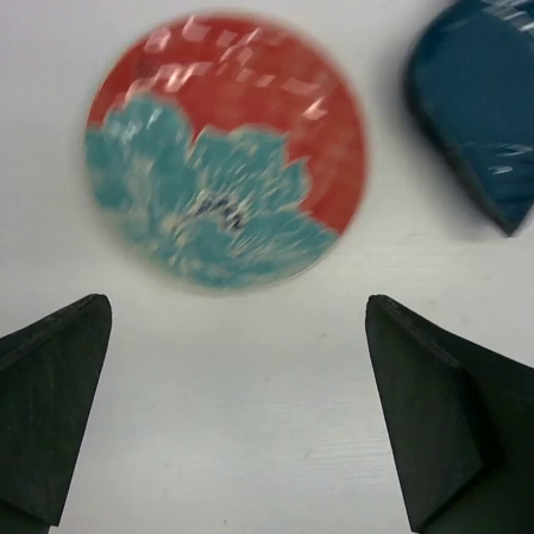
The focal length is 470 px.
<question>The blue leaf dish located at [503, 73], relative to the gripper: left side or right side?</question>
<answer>Right</answer>
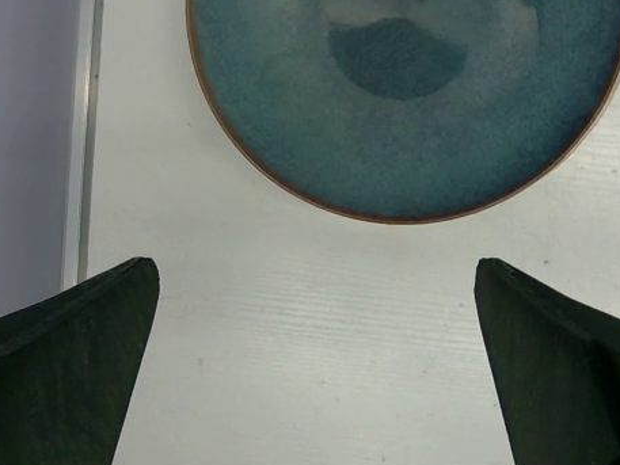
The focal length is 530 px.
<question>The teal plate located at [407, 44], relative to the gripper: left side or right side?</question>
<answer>Right</answer>
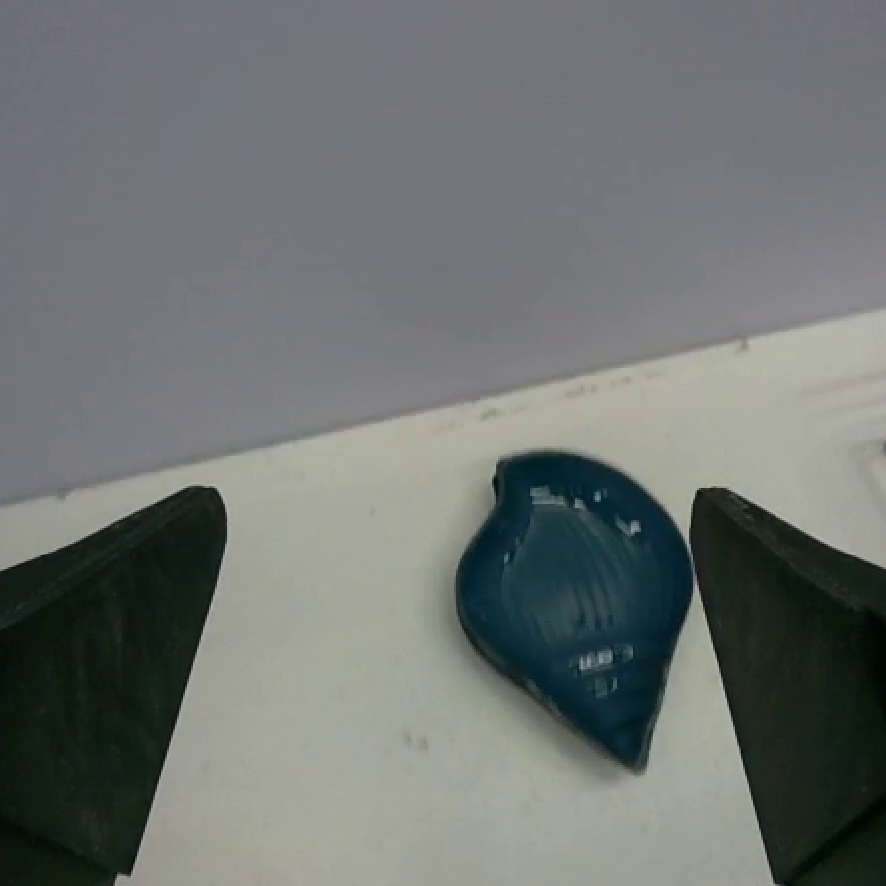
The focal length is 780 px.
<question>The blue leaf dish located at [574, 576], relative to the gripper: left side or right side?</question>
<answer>Right</answer>
